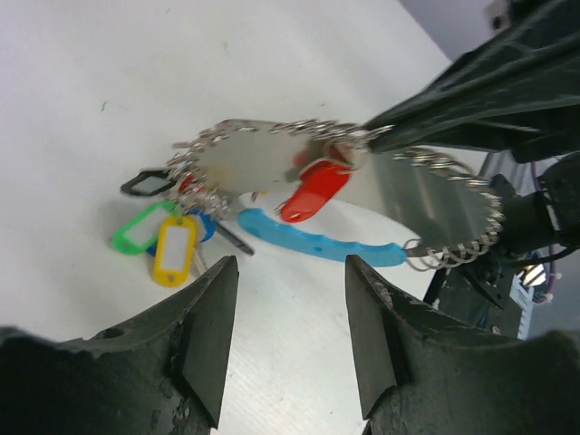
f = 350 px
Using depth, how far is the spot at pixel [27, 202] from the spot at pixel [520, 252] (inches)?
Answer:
~18.5 in
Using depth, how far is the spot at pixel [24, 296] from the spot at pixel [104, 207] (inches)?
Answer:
~2.7 in
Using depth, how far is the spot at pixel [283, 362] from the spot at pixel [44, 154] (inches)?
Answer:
~8.3 in
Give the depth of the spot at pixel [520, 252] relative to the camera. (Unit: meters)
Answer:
~0.407 m
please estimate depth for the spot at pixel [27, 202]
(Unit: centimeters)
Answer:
~20.9 cm
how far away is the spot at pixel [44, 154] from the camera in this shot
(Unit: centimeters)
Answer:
~22.4 cm
